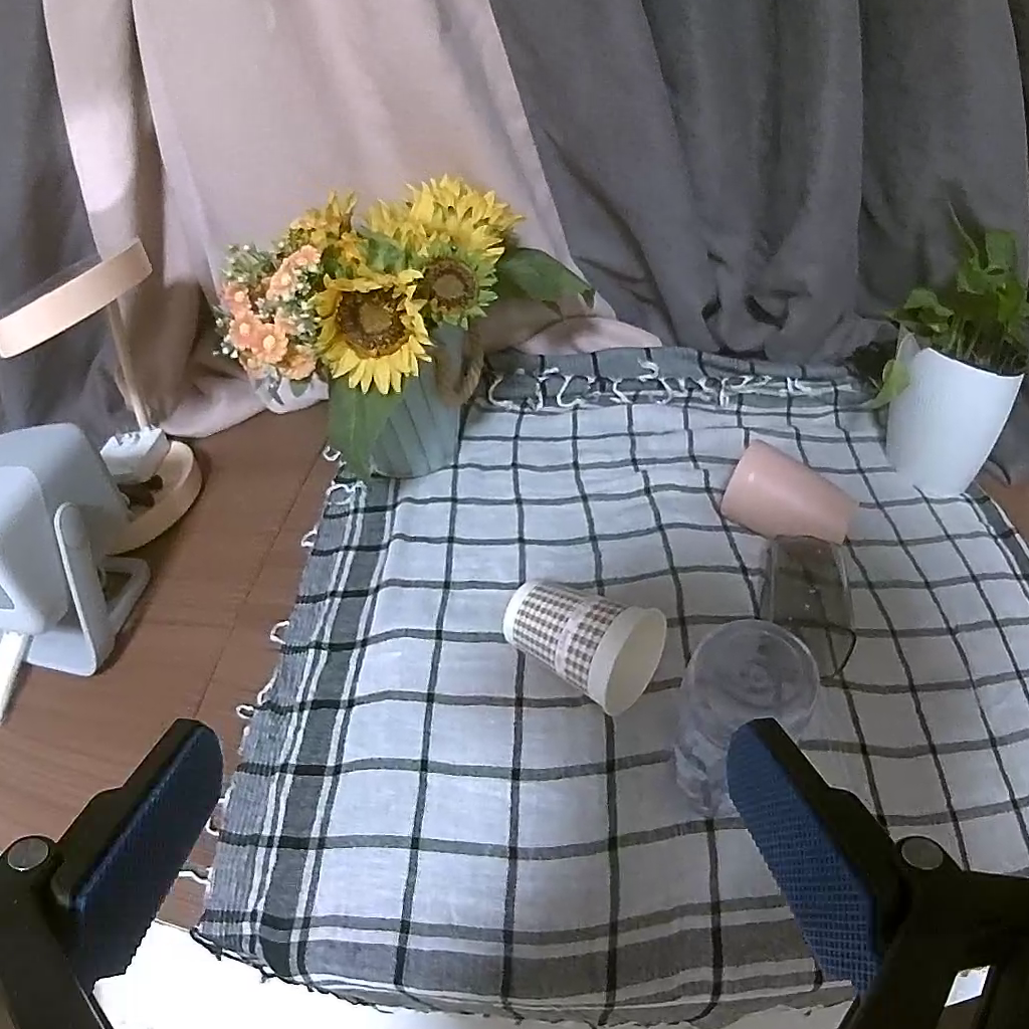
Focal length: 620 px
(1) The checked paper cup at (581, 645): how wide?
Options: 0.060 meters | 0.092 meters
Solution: 0.060 meters
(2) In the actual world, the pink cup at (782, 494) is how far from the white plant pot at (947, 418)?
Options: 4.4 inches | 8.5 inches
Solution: 8.5 inches
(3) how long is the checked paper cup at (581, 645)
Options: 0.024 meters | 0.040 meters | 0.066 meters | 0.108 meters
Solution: 0.108 meters
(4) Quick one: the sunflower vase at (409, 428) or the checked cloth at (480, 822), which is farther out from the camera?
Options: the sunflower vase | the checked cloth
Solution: the sunflower vase
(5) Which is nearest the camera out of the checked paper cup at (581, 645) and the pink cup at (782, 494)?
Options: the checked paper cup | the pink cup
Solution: the checked paper cup
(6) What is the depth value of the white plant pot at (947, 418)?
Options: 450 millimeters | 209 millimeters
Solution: 450 millimeters
